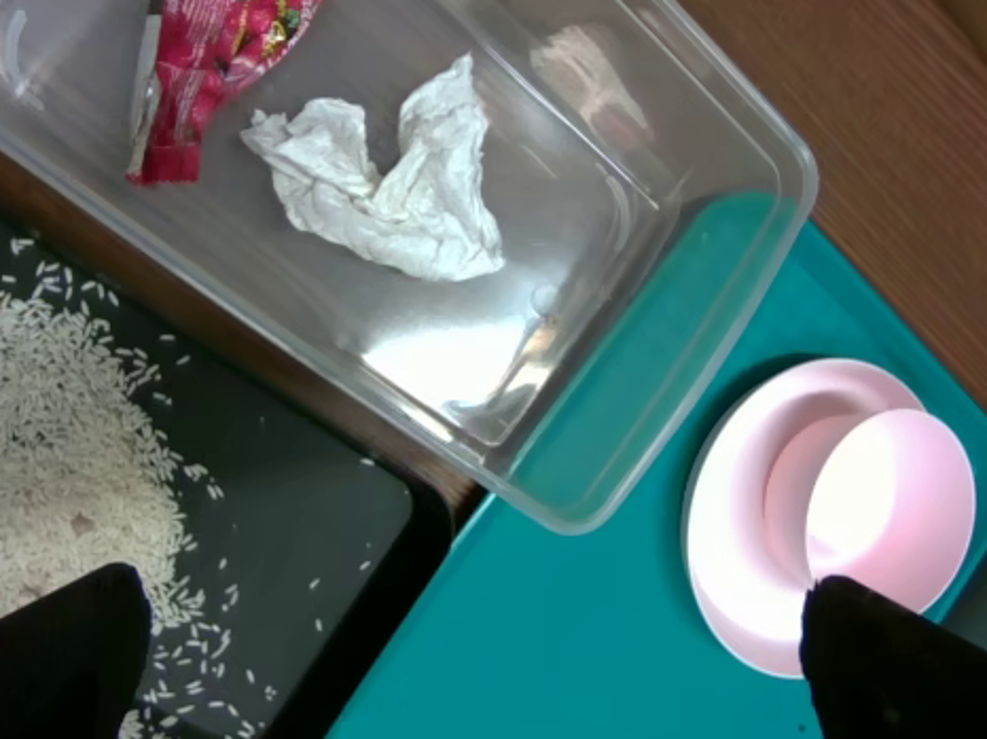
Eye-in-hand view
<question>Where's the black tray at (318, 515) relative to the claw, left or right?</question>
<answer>left</answer>
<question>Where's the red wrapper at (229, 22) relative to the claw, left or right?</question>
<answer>left</answer>
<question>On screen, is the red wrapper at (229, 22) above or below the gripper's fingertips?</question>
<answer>above</answer>
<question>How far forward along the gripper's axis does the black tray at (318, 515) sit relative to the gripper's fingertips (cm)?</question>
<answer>19.1 centimetres</answer>
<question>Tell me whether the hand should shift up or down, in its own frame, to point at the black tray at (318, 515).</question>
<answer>down</answer>
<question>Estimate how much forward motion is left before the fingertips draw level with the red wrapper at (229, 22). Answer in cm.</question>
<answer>23.8 centimetres</answer>
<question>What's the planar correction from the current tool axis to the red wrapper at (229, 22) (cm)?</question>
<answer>10.1 centimetres left / 7.3 centimetres up</answer>
